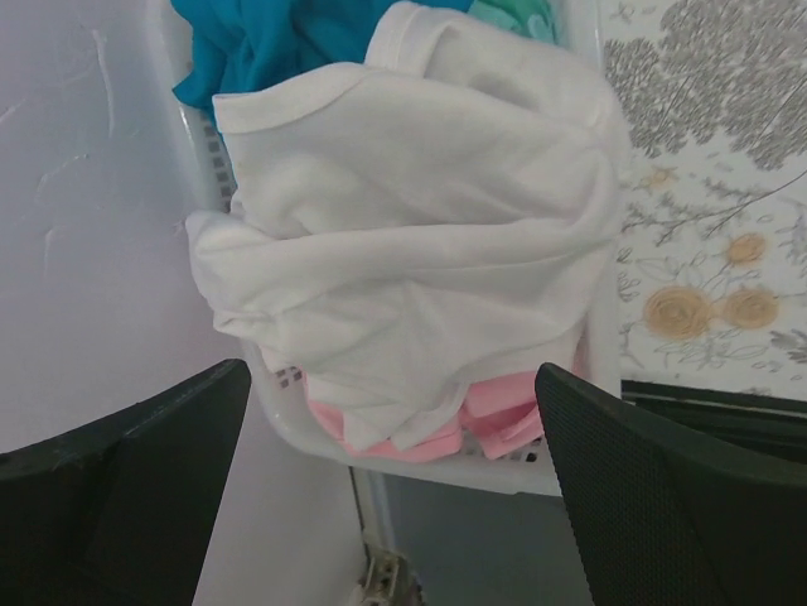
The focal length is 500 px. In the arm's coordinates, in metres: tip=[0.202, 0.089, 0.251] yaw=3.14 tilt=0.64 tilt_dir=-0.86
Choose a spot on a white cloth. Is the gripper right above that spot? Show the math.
White cloth: pixel (412, 249)
Where the gripper would land: (477, 278)
Error right in the image ≈ -0.026 m
Error up in the image ≈ 0.012 m
Image right, in the arm's axes = (cos(yaw), sin(yaw)) = (cos(3.14), sin(3.14)) = (-1.000, 0.002)
Image up, in the arm's axes = (-sin(yaw), cos(yaw)) = (-0.002, -1.000)
Move = error right × image right + error up × image up = -0.026 × (-1.000, 0.002) + 0.012 × (-0.002, -1.000) = (0.026, -0.012) m
Goal = tip + move = (0.202, 0.089) + (0.026, -0.012) = (0.228, 0.077) m
Distance to move = √(0.026² + (-0.012)²) = 0.029 m
Lined up (within 0.02 m)? 0.029 ≥ 0.02, so no
